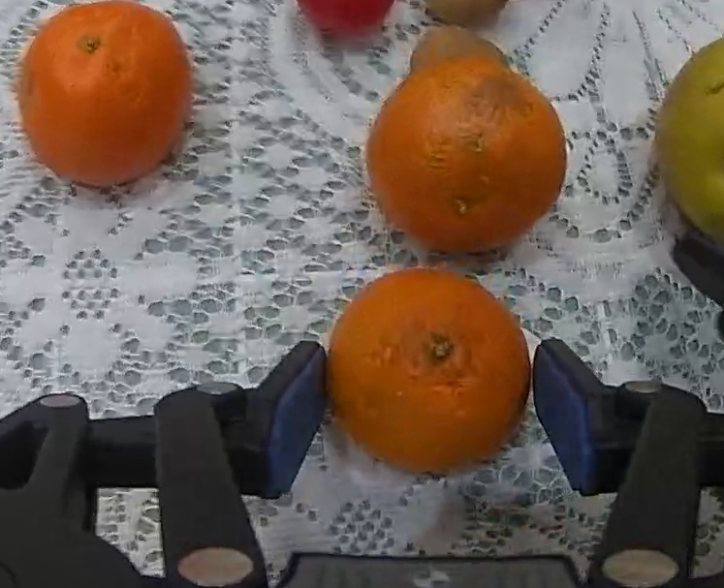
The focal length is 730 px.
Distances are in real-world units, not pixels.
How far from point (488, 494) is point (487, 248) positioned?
0.202 feet

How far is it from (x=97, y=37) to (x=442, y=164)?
0.086 meters

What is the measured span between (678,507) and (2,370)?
0.157 m

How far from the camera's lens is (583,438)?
0.112 m

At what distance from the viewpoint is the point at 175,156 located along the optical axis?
0.189m

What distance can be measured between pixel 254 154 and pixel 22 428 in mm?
115

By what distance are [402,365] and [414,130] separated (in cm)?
5.2

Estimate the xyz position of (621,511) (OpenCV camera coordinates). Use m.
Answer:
(0.027, 0.024, 0.072)

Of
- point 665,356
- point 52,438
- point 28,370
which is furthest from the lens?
point 665,356

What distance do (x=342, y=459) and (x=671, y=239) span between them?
114mm

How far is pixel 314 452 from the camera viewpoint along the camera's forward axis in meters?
0.171

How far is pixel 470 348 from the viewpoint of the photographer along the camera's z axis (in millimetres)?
142

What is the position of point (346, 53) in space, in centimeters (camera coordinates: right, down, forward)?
(-0.5, -7.0, 20.5)

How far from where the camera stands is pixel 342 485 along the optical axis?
17.0cm

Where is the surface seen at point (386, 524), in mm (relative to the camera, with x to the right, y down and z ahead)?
(5, 56, 169)

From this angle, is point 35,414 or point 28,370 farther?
point 28,370

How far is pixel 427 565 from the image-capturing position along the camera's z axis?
6.2cm

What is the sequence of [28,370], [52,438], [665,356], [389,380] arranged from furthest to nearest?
[665,356] → [28,370] → [389,380] → [52,438]

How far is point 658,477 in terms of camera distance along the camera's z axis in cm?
7.9

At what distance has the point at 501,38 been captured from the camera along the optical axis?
213 millimetres

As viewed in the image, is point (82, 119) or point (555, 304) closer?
point (82, 119)

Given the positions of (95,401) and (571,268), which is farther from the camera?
(571,268)

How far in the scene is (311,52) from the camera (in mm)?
203
